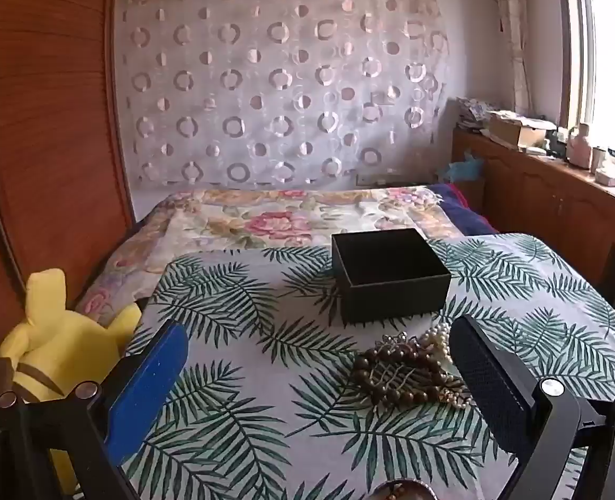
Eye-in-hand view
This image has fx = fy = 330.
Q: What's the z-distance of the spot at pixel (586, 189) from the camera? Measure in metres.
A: From the lens, the spot at pixel (586, 189) is about 1.051 m away.
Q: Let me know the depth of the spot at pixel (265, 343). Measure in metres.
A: From the viewpoint of this photo, the spot at pixel (265, 343) is 0.359 m away.
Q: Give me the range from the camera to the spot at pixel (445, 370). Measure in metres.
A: From the viewpoint of this photo, the spot at pixel (445, 370) is 0.292 m away.
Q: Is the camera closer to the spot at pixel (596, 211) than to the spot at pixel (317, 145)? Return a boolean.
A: True
